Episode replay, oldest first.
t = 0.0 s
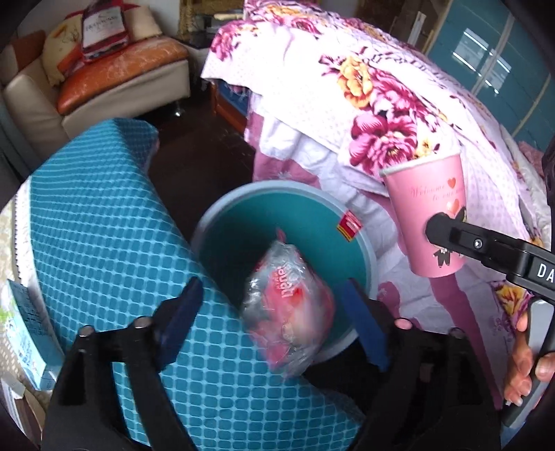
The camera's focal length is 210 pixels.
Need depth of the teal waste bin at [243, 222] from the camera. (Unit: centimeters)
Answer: Close to 31.1 cm.
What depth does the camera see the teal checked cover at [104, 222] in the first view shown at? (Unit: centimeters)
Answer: Close to 17.3 cm.
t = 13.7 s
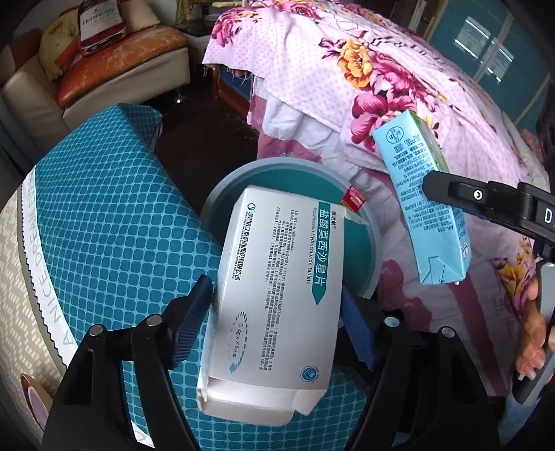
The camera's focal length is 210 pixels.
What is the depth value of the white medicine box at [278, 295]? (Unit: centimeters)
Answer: 9.9 cm or so.
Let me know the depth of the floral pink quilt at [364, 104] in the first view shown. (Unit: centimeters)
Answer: That's 25.6 cm.
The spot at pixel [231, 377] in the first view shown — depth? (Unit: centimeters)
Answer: The depth is 13.4 cm.
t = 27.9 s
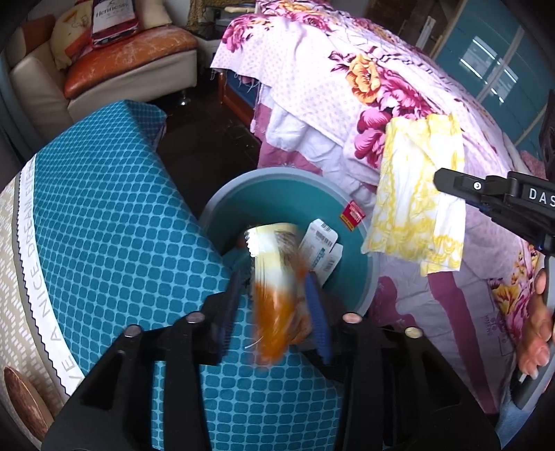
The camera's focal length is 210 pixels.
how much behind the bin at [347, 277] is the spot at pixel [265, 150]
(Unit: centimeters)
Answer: Around 17.4 cm, I think.
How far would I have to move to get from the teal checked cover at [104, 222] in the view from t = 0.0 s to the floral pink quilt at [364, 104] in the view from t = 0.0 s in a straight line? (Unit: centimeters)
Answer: About 36.7 cm, straight-line.
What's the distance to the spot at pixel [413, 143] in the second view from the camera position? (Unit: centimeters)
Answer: Maybe 11.0 cm.
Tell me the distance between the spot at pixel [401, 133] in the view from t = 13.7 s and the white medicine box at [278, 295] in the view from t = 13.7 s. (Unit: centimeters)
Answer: About 13.0 cm apart.
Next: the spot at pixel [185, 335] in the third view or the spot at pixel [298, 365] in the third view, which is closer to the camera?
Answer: The closer one is the spot at pixel [185, 335] in the third view.
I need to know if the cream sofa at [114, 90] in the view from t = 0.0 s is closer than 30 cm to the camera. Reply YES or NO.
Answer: NO.
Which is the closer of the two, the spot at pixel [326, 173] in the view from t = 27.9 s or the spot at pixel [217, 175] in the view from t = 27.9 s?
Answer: The spot at pixel [326, 173] in the view from t = 27.9 s is nearer the lens.
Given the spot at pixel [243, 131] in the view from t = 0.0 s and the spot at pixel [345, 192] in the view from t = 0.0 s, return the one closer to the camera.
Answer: Pretty sure it's the spot at pixel [345, 192] in the view from t = 0.0 s.
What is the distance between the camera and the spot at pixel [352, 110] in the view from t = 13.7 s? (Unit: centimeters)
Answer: Roughly 28.1 cm from the viewpoint.
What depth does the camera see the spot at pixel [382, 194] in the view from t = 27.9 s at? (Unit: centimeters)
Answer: Roughly 15.2 cm from the viewpoint.
